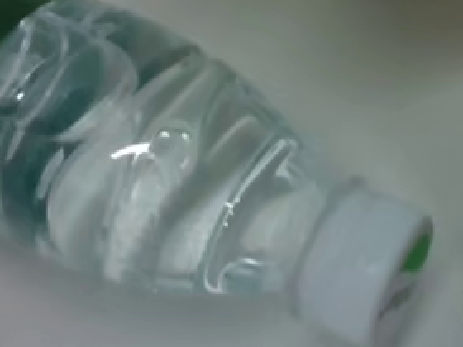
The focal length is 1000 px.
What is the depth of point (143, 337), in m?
0.244
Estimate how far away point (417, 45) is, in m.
0.272
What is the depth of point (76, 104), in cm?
21.0
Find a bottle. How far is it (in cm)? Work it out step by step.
Location: (80, 129)
Edge pixels: (47, 256), (147, 22)
Size in the image = √((147 - 47)² + (256 - 22)²) = 254 px
True size ≈ 5.6 cm
Distance from the camera = focal length × true size / size in the image = 1000 × 5.6 / 254 = 22.0 cm
